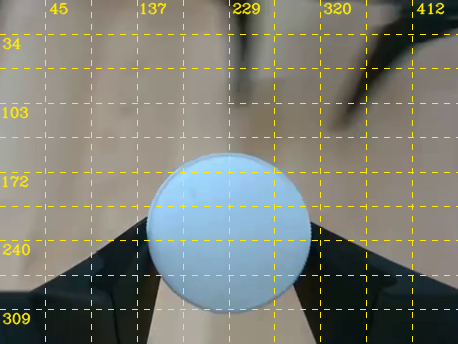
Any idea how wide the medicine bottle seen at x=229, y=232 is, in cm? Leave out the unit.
4.4

